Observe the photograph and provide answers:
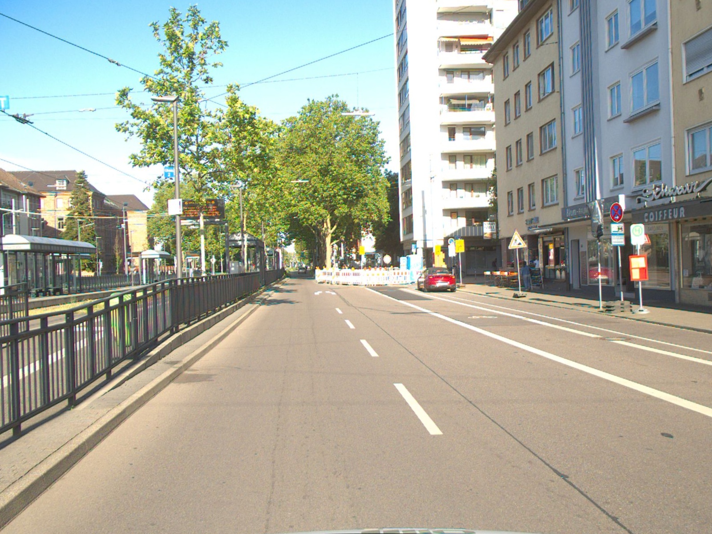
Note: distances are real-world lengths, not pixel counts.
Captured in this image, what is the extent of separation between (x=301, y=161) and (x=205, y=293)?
6187 cm

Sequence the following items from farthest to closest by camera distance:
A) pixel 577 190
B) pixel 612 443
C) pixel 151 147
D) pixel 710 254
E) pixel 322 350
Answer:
pixel 577 190
pixel 710 254
pixel 151 147
pixel 322 350
pixel 612 443

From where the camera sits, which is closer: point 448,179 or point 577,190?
point 577,190

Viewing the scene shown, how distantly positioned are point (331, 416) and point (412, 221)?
6649cm

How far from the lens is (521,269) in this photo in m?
37.7

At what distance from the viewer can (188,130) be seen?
60.0 feet

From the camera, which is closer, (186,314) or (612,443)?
(612,443)

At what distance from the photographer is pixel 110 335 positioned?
905cm

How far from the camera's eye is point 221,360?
1222 centimetres

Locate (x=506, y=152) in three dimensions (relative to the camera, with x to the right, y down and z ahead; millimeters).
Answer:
(9524, -6915, 45178)

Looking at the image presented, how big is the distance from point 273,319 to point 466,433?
51.0 feet

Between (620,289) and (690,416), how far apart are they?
76.5 ft

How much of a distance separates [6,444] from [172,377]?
3.81 metres

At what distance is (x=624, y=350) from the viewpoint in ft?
43.6

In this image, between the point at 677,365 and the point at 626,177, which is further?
the point at 626,177

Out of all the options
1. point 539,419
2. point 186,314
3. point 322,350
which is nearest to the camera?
point 539,419

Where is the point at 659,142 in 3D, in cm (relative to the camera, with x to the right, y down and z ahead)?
(1094, -427, 2552)

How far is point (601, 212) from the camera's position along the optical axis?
90.1 feet

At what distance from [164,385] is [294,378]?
1.79m

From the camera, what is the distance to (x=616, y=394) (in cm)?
854

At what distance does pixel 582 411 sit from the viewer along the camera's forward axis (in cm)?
765

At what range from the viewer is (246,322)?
20.6 meters

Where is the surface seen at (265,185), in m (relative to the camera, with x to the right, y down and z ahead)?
(-4.31, -3.72, 34.47)
